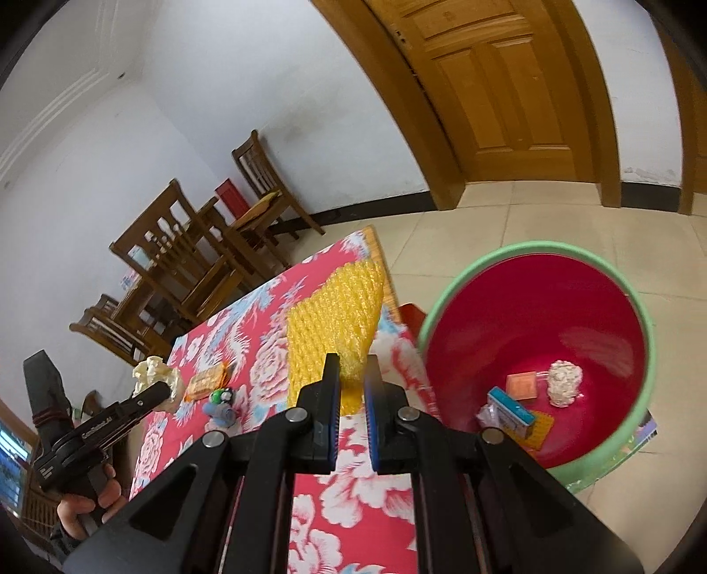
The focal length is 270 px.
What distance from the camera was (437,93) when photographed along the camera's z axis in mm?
1066

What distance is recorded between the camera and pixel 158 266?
97.7 cm

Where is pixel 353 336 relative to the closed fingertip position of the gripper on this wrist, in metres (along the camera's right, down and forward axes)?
(0.000, -0.015, 0.005)

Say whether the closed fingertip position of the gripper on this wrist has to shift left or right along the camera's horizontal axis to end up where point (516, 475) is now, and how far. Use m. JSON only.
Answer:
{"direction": "right", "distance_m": 0.041}

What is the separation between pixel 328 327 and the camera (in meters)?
0.140

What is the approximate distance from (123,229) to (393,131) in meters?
2.387

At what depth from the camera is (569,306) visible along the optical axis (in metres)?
0.254

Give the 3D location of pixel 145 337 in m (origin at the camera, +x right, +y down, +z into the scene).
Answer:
(-1.031, 0.222, 1.056)

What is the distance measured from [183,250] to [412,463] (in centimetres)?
125.8

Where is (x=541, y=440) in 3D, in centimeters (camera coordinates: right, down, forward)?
(27.4, 21.3, 27.6)

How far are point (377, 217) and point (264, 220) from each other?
2.377 feet

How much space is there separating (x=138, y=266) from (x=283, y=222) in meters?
1.429

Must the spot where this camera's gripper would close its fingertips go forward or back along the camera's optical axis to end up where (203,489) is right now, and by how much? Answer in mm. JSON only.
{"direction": "back", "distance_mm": 86}

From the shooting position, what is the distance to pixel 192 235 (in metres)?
1.069

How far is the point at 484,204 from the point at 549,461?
1252 mm

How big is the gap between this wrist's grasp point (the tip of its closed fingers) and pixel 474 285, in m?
0.219

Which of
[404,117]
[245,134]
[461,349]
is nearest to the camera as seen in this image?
[461,349]

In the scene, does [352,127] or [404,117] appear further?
[352,127]

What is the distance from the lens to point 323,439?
0.231 feet

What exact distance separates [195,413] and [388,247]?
1239mm

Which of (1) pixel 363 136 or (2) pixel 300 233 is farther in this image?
(2) pixel 300 233

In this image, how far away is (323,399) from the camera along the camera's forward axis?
8.6 cm

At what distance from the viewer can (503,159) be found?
1139mm

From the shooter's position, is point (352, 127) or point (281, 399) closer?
point (281, 399)

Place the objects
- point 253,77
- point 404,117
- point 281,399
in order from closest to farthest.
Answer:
1. point 281,399
2. point 404,117
3. point 253,77

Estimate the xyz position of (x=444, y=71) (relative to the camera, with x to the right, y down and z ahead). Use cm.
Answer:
(45.2, -107.9, 93.9)

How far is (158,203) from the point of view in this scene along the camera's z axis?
34.46 inches
